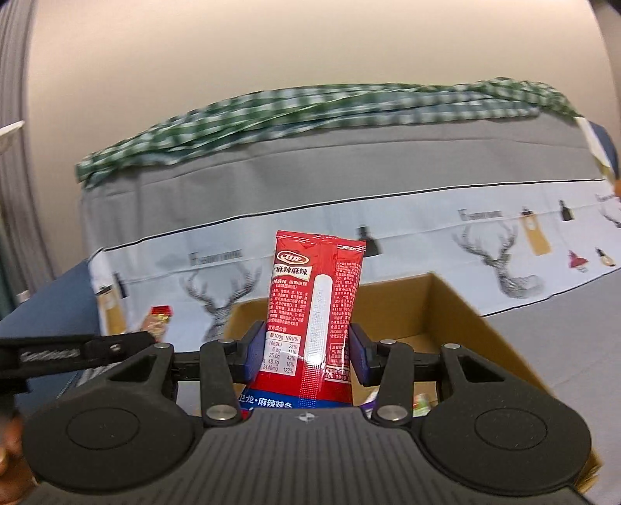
how far away is the tall red spicy-strip packet at (x=314, y=307) from the camera in this shot
I need it in mm. Roughly is fine. Use a full sentence. The tall red spicy-strip packet at (x=314, y=307) sits about 150 millimetres away.
Please report how much more distance separates the camera from the spot at (x=425, y=73) than from the spot at (x=553, y=295). I need it in mm. Roughly is fine. Tell me briefly. Approximately 252 millimetres.
Roughly how far is the spot at (x=425, y=73) from the tall red spicy-strip packet at (x=314, y=307) in the actual scene? I need it in mm. Roughly is fine. Tell me briefly. The distance is about 888 millimetres.
In terms of depth, which comes first from the camera: the spot at (x=496, y=373) or the spot at (x=288, y=335)? Tell me briefly. It's the spot at (x=496, y=373).
